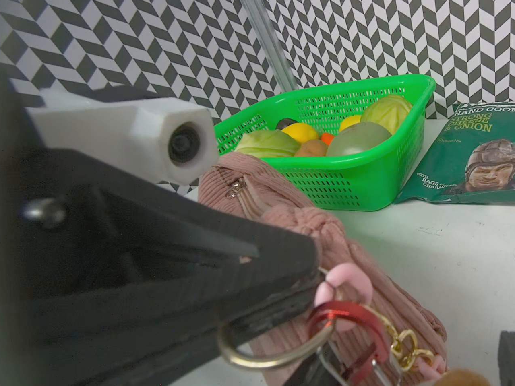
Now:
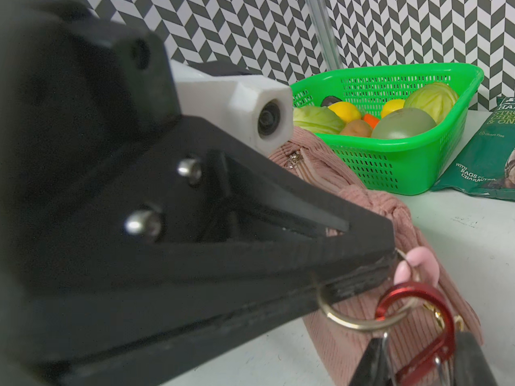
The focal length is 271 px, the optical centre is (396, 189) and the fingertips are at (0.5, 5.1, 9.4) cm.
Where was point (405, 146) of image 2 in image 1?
[360, 161]
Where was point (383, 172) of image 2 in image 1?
[341, 190]
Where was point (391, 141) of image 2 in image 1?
[346, 158]
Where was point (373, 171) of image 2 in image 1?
[331, 191]
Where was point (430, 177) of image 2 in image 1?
[392, 190]
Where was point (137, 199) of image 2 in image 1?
out of view
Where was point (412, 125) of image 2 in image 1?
[367, 139]
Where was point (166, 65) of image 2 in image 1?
[26, 94]
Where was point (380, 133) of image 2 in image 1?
[335, 151]
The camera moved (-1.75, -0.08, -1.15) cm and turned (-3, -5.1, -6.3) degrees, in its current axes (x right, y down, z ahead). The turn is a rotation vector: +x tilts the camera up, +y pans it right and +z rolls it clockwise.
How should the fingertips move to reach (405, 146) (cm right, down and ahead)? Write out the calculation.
Match in image 1: (360, 161)
Lens distortion: small
Without the rotation = (360, 161) rotated by (3, 5.1, 6.3) degrees = (388, 144)
Shift in x = 388 - 405 = -17 px
Pixels from centre = 388 - 396 = -8 px
Depth = (focal length * move right - pixels from centre * move ahead) / shift = (271 * (-1.75) - (-8) * (-1.15)) / (-17) = (-474.25 - 9.2) / (-17) = -483.45 / (-17) = 28.4 cm
Right of the camera ~ 0.9 cm
Down from the camera ~ -4.2 cm
Offset = (right, down, depth) - fingertips = (0.9, -4.2, 28.4) - (0.5, 5.1, 9.4) = (0.4, -9.3, 19.0) cm
Is that point where the fingertips would close? no
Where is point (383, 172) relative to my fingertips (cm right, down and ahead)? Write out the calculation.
Match in image 1: (341, 190)
Lens distortion: small
Without the rotation = (341, 190) rotated by (3, 5.1, 6.3) degrees = (367, 171)
Shift in x = 367 - 383 = -16 px
Pixels from centre = 367 - 396 = -29 px
Depth = (focal length * move right - pixels from centre * move ahead) / shift = (271 * (-1.75) - (-29) * (-1.15)) / (-16) = (-474.25 - 33.35) / (-16) = -507.6 / (-16) = 31.7 cm
Right of the camera = (x - centre x) * depth / focal length = (383 - 396) * 31.7 / 271 = -1.5 cm
Down from the camera = (y - centre y) * depth / focal length = (172 - 189) * 31.7 / 271 = -2.0 cm
Offset = (right, down, depth) - fingertips = (-1.5, -2.0, 31.7) - (0.5, 5.1, 9.4) = (-2.0, -7.1, 22.3) cm
Is that point where the fingertips would close? no
